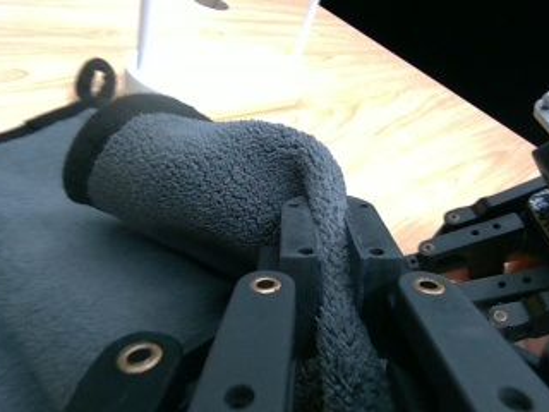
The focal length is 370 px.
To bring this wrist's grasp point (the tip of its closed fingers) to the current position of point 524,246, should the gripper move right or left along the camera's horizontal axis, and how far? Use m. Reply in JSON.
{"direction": "right", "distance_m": 0.102}

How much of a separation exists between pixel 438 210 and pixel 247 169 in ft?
0.742

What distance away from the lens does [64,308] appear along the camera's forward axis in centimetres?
14.0

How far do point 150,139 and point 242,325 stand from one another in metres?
0.094

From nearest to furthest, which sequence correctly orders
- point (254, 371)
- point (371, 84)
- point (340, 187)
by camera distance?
point (254, 371), point (340, 187), point (371, 84)

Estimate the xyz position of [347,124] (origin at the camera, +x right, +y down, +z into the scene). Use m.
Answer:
(0.070, -0.078, 0.354)

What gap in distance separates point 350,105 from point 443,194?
0.137 metres

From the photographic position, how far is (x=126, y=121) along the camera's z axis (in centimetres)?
14.4

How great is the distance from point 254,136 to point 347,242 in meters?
0.052

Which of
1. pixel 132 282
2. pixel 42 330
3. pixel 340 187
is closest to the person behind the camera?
pixel 340 187

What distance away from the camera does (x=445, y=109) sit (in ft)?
1.557

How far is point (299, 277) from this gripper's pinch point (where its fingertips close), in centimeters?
3.6

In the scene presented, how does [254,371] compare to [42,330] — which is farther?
[42,330]

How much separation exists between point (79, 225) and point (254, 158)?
0.104 metres

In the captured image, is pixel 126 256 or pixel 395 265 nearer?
pixel 395 265

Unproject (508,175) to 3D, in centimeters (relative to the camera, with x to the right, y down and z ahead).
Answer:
(25.3, -3.2, 39.0)

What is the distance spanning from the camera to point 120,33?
0.345 metres

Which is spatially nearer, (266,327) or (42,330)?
(266,327)

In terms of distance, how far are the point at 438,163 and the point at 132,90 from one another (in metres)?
0.278

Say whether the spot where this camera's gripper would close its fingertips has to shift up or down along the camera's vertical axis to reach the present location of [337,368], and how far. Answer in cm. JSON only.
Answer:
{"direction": "down", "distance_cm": 2.5}

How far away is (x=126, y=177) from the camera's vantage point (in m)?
0.134

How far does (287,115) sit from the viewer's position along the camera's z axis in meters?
0.329

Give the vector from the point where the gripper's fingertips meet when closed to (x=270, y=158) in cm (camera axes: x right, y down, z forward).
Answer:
(-1.6, -2.2, 0.8)

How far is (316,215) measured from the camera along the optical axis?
0.097m

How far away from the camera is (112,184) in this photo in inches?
5.45

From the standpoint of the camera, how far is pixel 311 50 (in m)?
0.472

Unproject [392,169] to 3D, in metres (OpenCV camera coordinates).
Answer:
(0.103, -0.032, 0.321)
